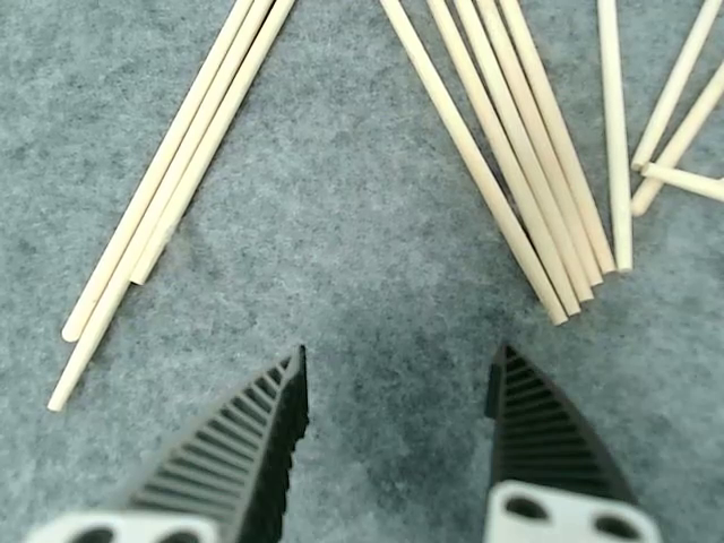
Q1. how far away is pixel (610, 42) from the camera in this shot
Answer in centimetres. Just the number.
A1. 16.5

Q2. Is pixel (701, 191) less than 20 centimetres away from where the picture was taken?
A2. yes

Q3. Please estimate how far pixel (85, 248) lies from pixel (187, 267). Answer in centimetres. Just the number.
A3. 3.4

